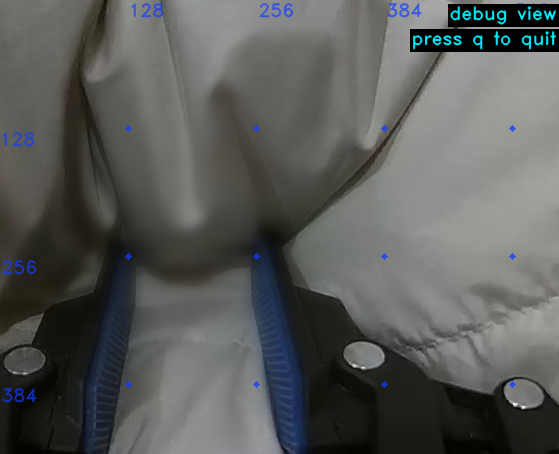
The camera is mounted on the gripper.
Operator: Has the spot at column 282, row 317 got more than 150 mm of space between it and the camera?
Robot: no
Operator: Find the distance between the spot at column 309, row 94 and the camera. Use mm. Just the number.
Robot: 103
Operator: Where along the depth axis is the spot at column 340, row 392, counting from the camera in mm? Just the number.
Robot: 78
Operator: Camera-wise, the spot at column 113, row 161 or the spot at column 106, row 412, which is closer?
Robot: spot at column 106, row 412
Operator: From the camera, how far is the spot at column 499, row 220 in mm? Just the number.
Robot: 98
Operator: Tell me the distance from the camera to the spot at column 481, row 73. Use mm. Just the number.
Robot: 107
